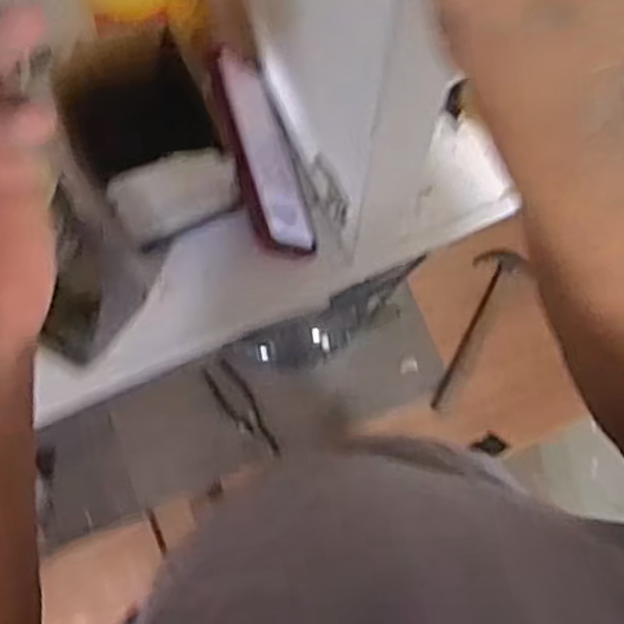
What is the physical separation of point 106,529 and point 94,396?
82.4 centimetres

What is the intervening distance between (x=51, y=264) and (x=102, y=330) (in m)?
0.330

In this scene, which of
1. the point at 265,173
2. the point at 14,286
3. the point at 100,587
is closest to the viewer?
the point at 14,286

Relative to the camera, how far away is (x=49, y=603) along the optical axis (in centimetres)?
138.9

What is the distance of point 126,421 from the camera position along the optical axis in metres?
1.420

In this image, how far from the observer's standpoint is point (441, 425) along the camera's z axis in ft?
4.733

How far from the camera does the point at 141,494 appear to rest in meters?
1.420

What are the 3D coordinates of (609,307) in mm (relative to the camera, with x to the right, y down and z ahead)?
(120, -2, 334)

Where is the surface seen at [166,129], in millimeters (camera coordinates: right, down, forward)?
(-129, -162, 744)

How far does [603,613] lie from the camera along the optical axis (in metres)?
0.268

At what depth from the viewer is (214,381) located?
1.432 metres

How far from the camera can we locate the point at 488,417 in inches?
55.93

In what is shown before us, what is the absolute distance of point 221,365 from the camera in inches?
56.53

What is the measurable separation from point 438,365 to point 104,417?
0.577m

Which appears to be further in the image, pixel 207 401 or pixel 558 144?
pixel 207 401

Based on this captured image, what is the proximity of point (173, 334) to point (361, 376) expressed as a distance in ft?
2.620

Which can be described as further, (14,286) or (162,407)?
(162,407)

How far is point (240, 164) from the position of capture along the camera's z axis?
0.629m

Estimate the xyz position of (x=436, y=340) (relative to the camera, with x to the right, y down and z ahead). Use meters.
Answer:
(0.215, 0.049, 1.431)

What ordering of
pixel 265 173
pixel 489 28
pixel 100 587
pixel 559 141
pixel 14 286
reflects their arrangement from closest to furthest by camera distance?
pixel 489 28, pixel 559 141, pixel 14 286, pixel 265 173, pixel 100 587

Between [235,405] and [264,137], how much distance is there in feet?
2.761

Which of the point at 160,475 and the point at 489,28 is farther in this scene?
the point at 160,475

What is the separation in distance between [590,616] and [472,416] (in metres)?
1.178
